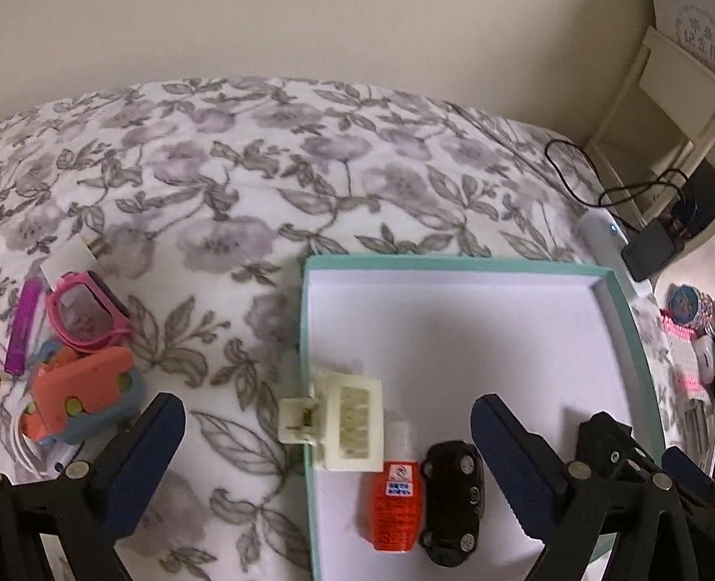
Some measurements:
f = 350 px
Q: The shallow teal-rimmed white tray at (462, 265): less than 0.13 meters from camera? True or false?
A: False
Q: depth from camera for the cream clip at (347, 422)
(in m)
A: Approx. 0.162 meters
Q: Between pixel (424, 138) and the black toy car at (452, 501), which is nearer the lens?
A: The black toy car at (452, 501)
